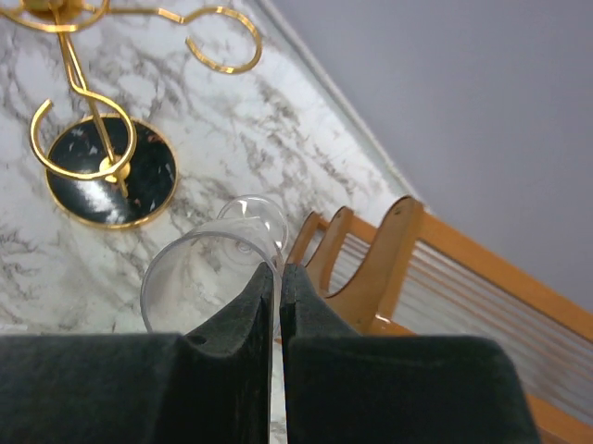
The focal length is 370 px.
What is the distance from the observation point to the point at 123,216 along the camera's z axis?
0.46 meters

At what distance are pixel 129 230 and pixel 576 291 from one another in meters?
0.64

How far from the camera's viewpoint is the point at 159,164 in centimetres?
48.7

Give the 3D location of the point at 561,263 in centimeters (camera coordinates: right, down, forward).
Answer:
(38.2, 5.8, 52.5)

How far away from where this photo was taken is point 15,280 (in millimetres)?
415

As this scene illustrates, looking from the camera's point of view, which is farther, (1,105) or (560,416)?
(1,105)

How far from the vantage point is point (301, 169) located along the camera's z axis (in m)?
0.58

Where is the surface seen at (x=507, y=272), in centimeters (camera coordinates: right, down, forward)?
(15.9, 3.7, 27.6)

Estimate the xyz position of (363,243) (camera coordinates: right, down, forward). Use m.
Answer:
(0.075, 0.023, 0.419)

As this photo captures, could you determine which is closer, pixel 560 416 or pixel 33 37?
pixel 560 416

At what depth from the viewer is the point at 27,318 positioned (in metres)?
0.41

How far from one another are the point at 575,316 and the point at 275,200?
383mm

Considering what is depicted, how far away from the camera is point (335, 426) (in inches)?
1.16

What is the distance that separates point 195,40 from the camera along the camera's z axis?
57.7cm

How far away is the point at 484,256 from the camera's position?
27.2 cm

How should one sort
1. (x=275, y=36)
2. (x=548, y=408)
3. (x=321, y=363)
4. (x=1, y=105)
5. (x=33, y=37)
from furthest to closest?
1. (x=275, y=36)
2. (x=33, y=37)
3. (x=1, y=105)
4. (x=548, y=408)
5. (x=321, y=363)

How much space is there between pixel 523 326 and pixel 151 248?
41.8 centimetres

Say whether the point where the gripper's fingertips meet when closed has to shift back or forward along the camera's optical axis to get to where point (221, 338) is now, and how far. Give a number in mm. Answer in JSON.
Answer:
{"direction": "back", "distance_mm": 74}

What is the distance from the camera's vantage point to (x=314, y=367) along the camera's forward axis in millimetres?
33

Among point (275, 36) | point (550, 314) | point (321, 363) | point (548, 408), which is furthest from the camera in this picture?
point (275, 36)

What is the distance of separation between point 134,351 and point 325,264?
329mm

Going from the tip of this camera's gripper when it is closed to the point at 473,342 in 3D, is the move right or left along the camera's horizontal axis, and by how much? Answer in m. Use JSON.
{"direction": "right", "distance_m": 0.024}

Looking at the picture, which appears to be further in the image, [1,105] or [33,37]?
[33,37]

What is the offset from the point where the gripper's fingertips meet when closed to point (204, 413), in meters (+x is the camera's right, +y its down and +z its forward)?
(-0.003, 0.002, -0.110)

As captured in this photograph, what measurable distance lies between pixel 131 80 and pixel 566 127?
0.57m

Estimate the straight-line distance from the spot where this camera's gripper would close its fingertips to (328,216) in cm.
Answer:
42.8

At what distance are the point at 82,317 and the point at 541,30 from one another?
1.992 ft
